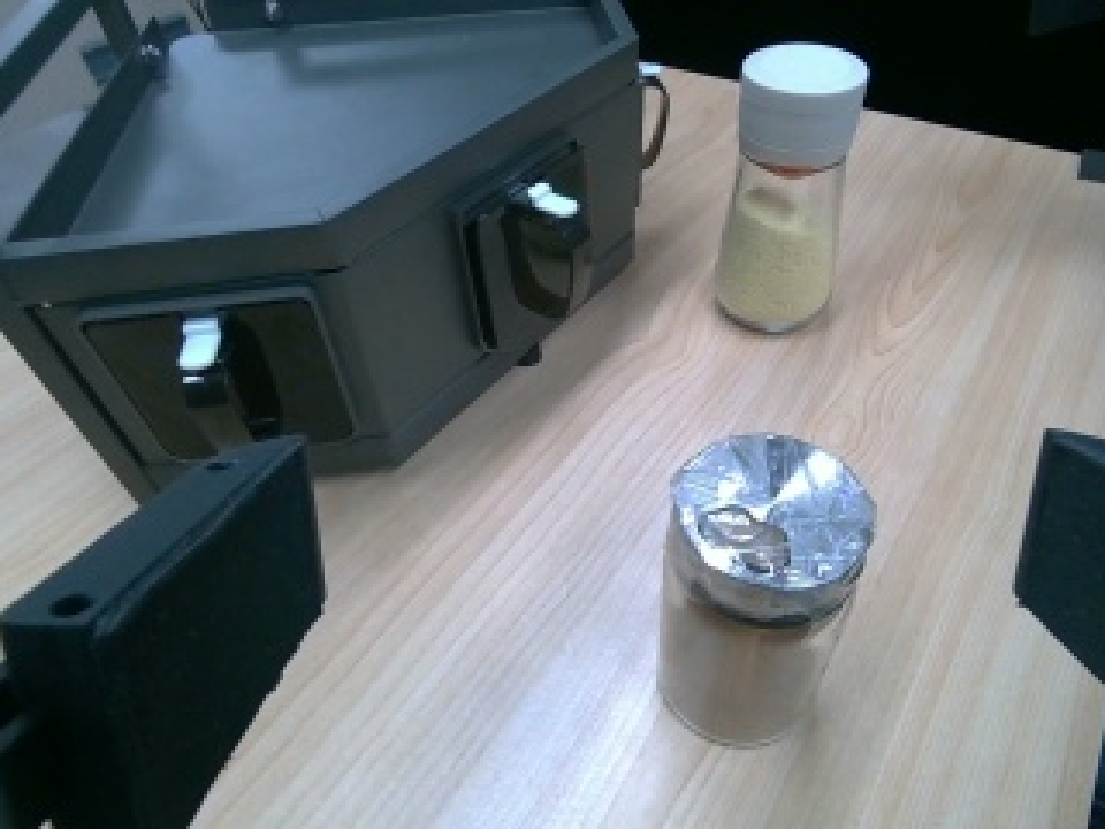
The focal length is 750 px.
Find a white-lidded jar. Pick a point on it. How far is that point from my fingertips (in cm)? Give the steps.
Where the fingertips would meet: pixel (652, 465), depth ≈ 11.4 cm
White-lidded jar: pixel (802, 77), depth ≈ 40.1 cm
Ahead = object depth - fingertip depth = 40.1 - 11.4 = 28.7 cm
Right of the fingertips ≈ 10.5 cm
Down from the fingertips ≈ -18.9 cm
Straight-line distance = sqrt(ahead^2 + right^2 + down^2) = sqrt(28.7^2 + 10.5^2 + (-18.9)^2) = 35.9 cm
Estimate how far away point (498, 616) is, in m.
0.353
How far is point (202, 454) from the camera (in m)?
0.369
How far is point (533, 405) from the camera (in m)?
0.457
